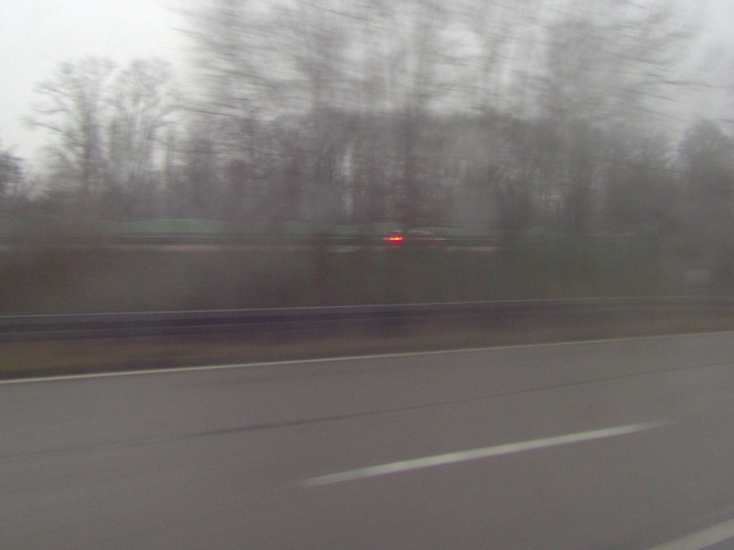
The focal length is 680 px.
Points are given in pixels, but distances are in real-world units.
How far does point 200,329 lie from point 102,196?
41.2ft

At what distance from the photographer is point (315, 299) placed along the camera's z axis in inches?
412

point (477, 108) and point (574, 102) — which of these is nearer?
point (574, 102)

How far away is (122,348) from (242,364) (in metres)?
1.70

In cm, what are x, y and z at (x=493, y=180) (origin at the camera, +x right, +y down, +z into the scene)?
(471, -350, 2669)

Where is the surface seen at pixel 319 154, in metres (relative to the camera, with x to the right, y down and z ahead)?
(-1.60, -3.89, 22.47)

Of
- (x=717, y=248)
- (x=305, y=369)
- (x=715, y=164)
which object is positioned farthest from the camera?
(x=715, y=164)

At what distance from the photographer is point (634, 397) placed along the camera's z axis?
23.7 feet

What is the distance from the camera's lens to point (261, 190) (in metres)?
18.2

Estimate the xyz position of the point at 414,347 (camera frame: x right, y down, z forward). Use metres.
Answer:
(0.63, 0.99, 9.85)

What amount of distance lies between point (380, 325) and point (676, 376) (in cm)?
423

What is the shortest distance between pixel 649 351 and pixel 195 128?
43.9 feet

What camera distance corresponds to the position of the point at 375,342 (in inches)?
387

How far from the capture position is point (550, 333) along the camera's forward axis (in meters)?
11.7

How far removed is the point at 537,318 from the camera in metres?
13.3

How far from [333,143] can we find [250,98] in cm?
327

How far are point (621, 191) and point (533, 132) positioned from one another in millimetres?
6532

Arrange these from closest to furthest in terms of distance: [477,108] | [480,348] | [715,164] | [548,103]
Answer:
1. [480,348]
2. [548,103]
3. [477,108]
4. [715,164]

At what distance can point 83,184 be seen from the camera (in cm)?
1984

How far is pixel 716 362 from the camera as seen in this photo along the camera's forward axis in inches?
374

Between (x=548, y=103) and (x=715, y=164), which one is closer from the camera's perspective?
(x=548, y=103)

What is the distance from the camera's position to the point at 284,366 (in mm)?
8291

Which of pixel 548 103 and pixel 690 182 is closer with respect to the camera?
pixel 548 103
